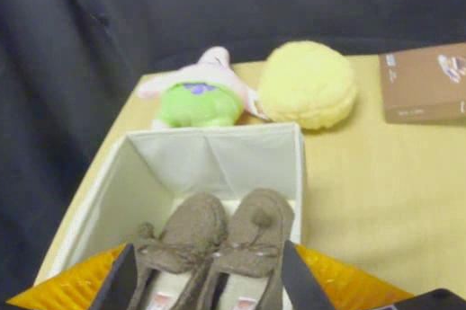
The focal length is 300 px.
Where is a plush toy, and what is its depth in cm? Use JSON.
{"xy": [207, 96], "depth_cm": 46.0}
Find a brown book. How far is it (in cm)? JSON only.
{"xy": [451, 80], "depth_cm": 36.5}
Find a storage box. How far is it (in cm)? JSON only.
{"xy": [166, 163], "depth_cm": 36.1}
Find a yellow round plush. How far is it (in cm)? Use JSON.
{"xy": [307, 93], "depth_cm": 41.4}
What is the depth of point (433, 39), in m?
0.580
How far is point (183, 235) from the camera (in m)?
0.326
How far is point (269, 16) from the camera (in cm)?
68.2
